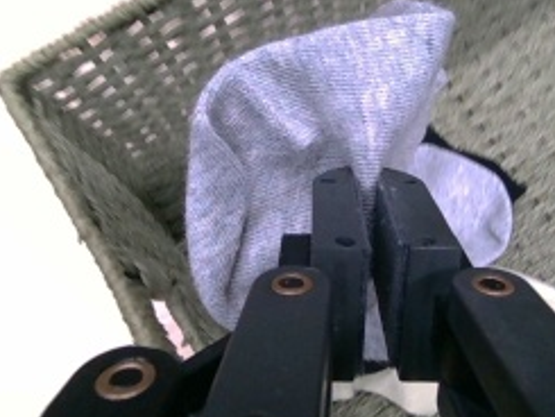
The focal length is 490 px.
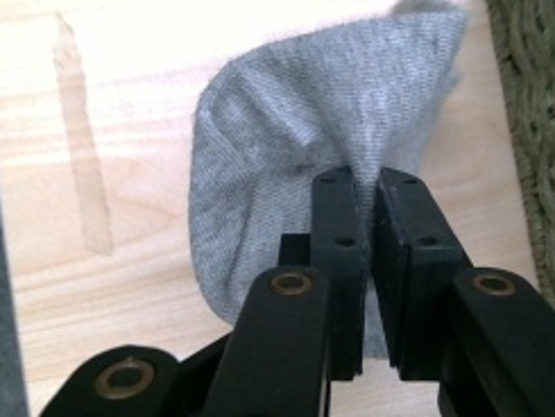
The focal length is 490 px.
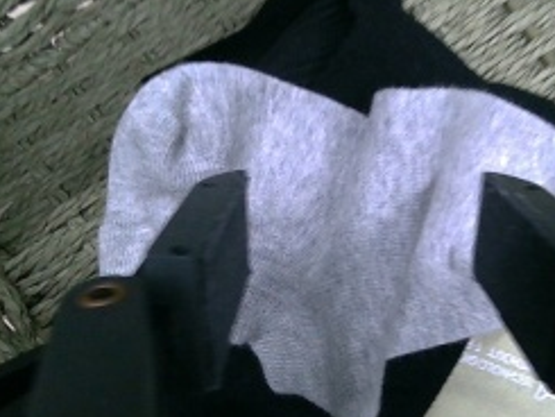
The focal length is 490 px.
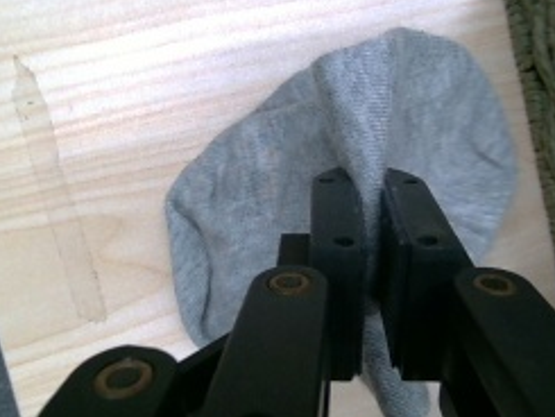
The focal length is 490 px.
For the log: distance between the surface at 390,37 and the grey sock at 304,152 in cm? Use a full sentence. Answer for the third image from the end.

The actual distance between the surface at 390,37 and the grey sock at 304,152 is close to 3.9 cm.

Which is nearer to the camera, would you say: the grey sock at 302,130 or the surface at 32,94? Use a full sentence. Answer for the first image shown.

Out of the grey sock at 302,130 and the surface at 32,94, closest to the camera is the grey sock at 302,130.

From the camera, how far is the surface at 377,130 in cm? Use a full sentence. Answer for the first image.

From the lens, the surface at 377,130 is about 11.9 cm away.

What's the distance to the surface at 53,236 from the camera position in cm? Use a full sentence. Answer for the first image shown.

The range from the camera to the surface at 53,236 is 29.8 cm.

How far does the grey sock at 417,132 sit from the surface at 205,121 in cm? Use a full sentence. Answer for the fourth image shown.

The straight-line distance between the surface at 205,121 and the grey sock at 417,132 is 7.0 cm.

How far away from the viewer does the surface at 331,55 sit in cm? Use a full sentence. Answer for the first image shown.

The camera is separated from the surface at 331,55 by 11.9 cm.

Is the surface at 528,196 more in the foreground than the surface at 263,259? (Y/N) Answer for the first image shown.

N

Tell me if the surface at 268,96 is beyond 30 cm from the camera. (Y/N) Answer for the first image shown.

N

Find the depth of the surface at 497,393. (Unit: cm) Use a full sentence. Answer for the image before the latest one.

Seen from the camera, the surface at 497,393 lies at a depth of 13.9 cm.

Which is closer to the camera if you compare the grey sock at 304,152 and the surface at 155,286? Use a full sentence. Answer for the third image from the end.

In the depth comparison of the grey sock at 304,152 and the surface at 155,286, the closer one is the grey sock at 304,152.

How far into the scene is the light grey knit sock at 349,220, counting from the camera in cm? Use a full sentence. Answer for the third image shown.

Along the camera's viewing axis, the light grey knit sock at 349,220 is 11.6 cm out.

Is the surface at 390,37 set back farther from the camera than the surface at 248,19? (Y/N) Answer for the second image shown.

N

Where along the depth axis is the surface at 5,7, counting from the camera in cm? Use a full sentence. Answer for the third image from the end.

The camera is separated from the surface at 5,7 by 19.2 cm.

